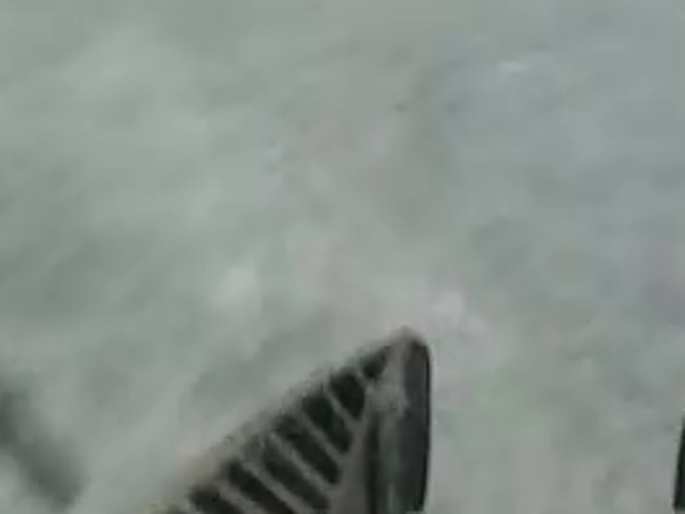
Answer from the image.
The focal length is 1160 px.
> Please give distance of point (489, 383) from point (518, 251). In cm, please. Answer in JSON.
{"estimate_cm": 5.0}
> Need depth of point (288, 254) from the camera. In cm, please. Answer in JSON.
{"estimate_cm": 33.3}
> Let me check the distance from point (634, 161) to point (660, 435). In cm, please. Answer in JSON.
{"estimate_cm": 10.7}
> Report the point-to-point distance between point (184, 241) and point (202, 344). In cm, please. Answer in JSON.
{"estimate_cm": 2.9}
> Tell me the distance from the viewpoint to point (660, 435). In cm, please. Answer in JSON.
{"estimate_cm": 36.1}
